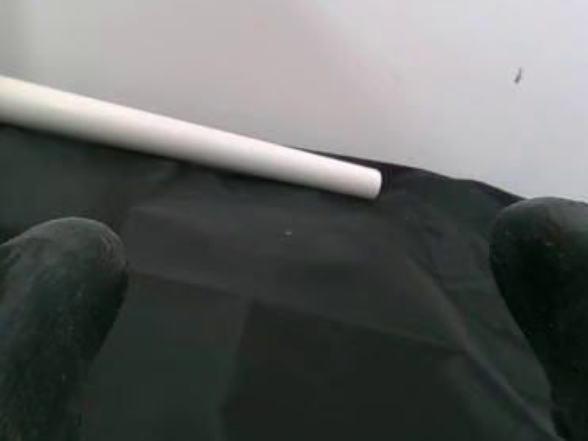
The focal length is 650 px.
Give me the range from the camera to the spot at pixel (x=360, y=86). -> 59.2 cm
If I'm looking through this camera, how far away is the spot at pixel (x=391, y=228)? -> 46.1 cm
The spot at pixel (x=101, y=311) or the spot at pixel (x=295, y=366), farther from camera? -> the spot at pixel (x=295, y=366)
